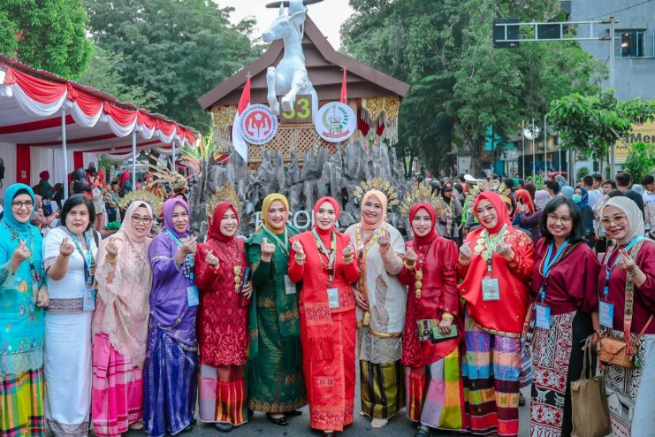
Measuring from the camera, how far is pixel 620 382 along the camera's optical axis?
13.1ft

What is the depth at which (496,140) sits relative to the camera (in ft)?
76.6

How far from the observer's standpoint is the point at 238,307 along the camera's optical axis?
4607 mm

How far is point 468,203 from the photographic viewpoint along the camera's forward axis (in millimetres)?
8525

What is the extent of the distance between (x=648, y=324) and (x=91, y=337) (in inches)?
132

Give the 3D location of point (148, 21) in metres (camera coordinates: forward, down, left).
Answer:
(30.53, -9.37, 8.48)

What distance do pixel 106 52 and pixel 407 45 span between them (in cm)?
1249

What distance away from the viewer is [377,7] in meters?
24.4

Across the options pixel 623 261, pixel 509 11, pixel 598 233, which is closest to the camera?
pixel 623 261

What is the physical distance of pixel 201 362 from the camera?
4.62 meters

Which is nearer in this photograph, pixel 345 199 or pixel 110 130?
pixel 345 199

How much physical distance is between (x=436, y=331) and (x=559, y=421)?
2.84ft

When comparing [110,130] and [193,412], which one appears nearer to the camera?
[193,412]

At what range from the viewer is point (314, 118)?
9946 millimetres

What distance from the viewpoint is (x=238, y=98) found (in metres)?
12.5

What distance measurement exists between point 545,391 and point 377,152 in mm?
6081

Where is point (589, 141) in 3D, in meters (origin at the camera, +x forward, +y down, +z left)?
(14.95, -1.67, -5.58)

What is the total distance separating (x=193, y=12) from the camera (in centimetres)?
3044

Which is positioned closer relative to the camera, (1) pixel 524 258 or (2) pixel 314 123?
(1) pixel 524 258

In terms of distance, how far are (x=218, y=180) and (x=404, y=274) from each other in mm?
5669

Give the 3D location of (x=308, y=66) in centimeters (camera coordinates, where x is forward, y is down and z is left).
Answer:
(1232, -283, 35)

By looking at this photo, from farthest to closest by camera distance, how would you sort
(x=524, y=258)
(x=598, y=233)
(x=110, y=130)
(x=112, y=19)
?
(x=112, y=19)
(x=110, y=130)
(x=598, y=233)
(x=524, y=258)

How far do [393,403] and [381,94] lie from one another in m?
8.30
